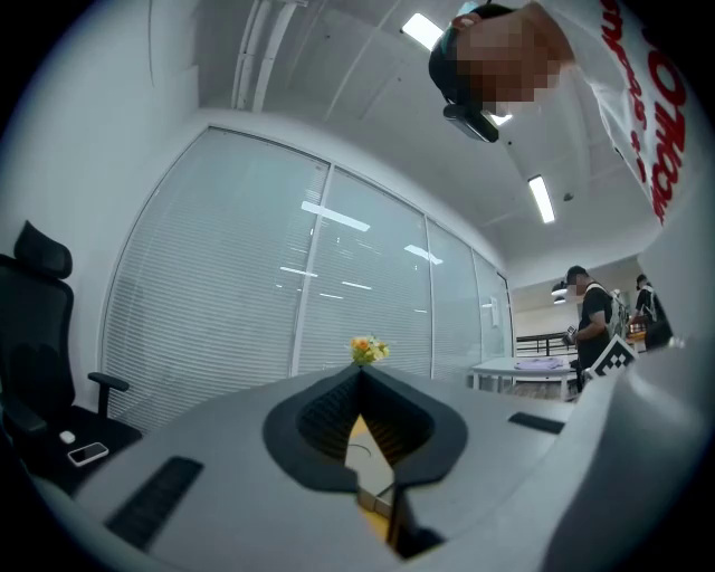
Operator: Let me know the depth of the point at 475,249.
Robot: 2158 millimetres
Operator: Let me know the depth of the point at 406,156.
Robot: 1830 millimetres
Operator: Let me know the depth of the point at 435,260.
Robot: 1531 millimetres
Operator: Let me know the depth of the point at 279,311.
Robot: 805 millimetres
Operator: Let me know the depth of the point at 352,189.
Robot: 1220 millimetres
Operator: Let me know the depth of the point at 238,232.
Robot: 771 millimetres
